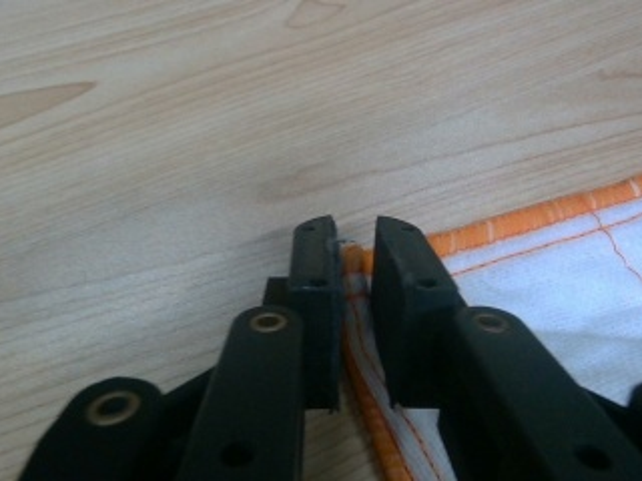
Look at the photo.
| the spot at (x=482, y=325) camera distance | 7.1 cm |
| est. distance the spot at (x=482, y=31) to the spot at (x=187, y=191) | 11.1 cm |
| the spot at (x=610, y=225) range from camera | 12.4 cm |
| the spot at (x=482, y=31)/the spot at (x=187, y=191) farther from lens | the spot at (x=482, y=31) |
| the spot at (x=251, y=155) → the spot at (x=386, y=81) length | 4.9 cm |
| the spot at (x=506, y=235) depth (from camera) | 12.1 cm |
